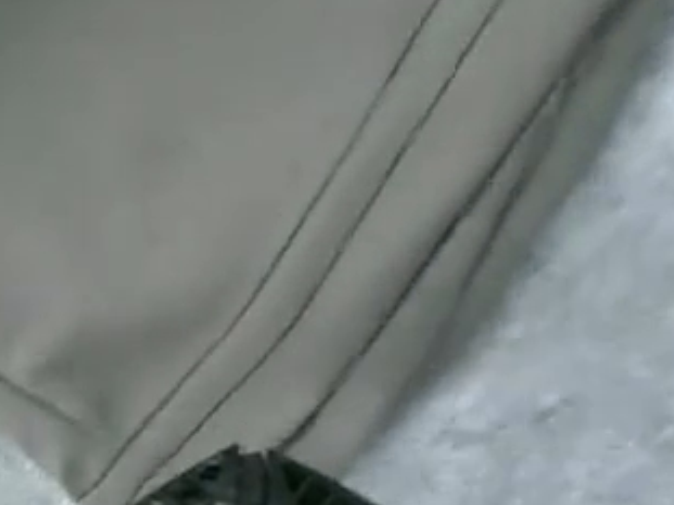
- the spot at pixel (120, 241) camera distance (cm): 16.7
- the spot at pixel (668, 11) observed depth (cm): 15.2
- range the spot at pixel (146, 200) to the spot at pixel (668, 11) (cm): 8.6
- the spot at pixel (620, 423) depth estimate (cm): 17.6
